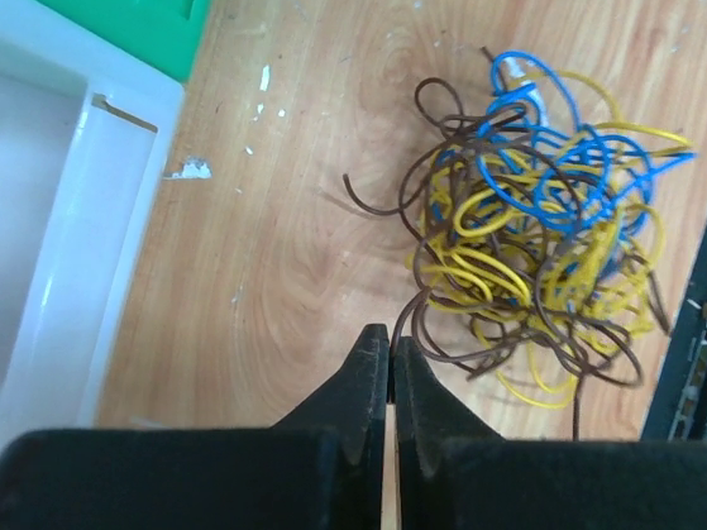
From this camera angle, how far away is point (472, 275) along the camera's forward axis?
203 millimetres

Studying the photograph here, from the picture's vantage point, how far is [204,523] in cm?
3.2

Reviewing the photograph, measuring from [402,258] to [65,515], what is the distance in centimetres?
19.0

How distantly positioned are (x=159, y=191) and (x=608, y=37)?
19.6 centimetres

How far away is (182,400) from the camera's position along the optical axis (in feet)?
0.670

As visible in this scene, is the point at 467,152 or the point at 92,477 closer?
the point at 92,477

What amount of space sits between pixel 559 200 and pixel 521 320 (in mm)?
50

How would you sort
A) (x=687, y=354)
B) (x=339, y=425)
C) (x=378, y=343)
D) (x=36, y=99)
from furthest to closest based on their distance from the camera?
(x=687, y=354), (x=36, y=99), (x=378, y=343), (x=339, y=425)

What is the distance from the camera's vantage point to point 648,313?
0.245 meters

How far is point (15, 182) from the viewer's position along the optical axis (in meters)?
0.186

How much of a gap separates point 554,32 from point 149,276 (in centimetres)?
18.8

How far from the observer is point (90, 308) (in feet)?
0.525

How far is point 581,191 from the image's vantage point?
193mm

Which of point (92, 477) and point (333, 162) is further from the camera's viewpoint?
point (333, 162)

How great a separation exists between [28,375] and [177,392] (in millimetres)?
60

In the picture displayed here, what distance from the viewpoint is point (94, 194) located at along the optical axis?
153mm

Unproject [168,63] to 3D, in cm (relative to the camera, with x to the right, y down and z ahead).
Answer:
(-5.2, -5.7, 15.9)

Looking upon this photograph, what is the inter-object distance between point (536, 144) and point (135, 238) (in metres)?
0.150

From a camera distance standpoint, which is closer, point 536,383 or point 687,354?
point 536,383

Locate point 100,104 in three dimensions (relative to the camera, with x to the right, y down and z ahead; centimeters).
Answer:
(-6.6, -4.2, 14.8)

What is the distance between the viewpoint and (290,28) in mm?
202

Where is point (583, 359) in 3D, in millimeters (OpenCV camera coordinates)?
(100, 41, 230)

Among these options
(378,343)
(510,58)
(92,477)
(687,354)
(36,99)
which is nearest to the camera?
(92,477)
